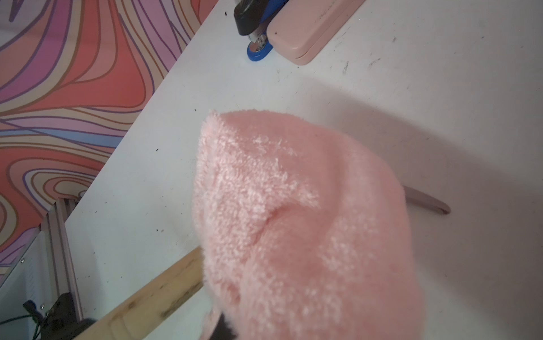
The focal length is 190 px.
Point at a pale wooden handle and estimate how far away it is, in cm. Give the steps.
Pixel: (138, 315)
Edge pixels: (136, 292), (160, 323)
Apparent span = sqrt((160 - 136)^2 + (323 - 292)^2) = 39 px
True span: about 2.3 cm
Distance = focal length * true span / apparent span = 190 * 2.3 / 39 = 11.2 cm
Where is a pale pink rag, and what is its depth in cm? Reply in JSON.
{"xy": [300, 213], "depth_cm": 6.5}
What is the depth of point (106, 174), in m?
0.377
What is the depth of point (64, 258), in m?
0.359
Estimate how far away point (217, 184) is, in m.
0.078
